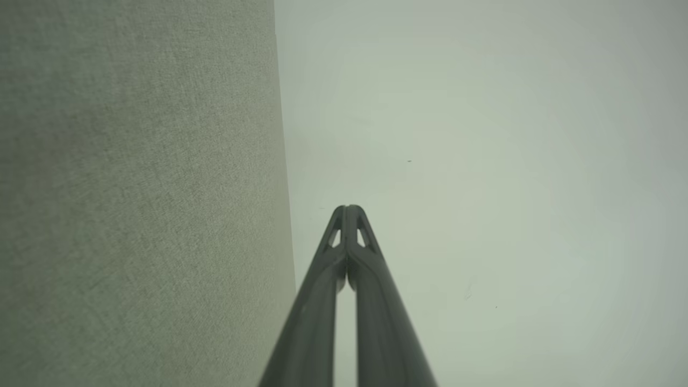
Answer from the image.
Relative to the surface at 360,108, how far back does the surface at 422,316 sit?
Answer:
26.4 cm
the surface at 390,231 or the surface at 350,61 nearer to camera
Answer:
the surface at 350,61
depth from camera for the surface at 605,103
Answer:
47.3 cm
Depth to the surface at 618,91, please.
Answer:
45.8 cm
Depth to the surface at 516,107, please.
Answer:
51.4 cm
